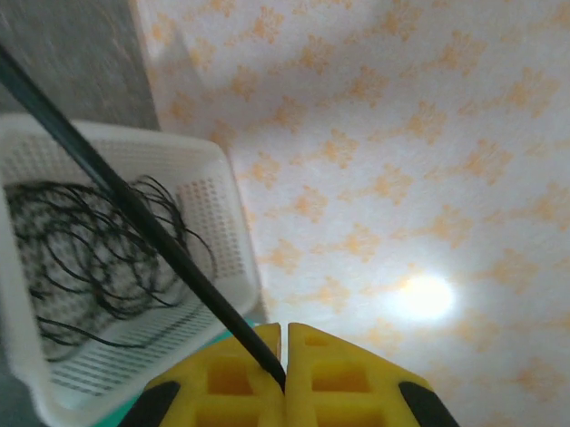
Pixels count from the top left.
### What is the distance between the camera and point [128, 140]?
Approx. 40.0 centimeters

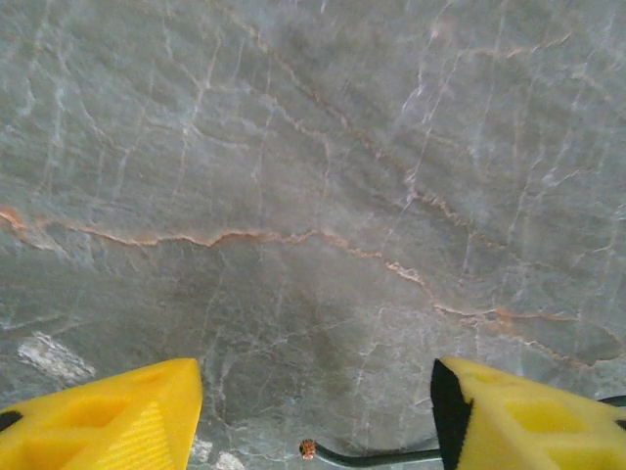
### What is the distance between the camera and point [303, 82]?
Approx. 12.4 centimeters

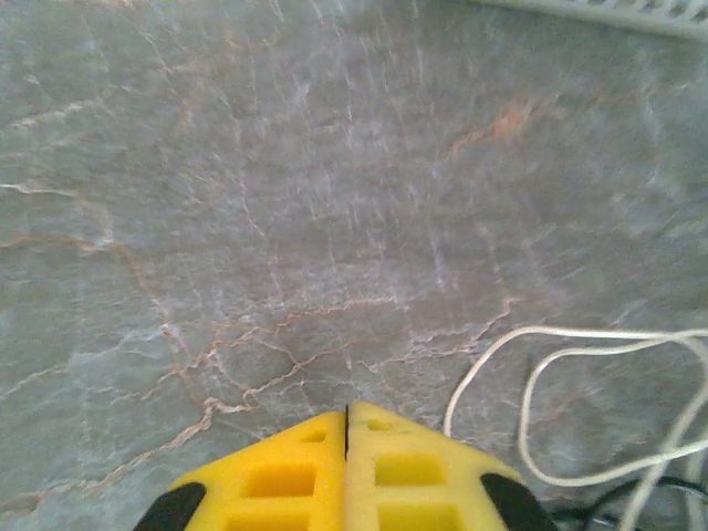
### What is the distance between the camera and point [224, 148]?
Approx. 15.8 centimeters

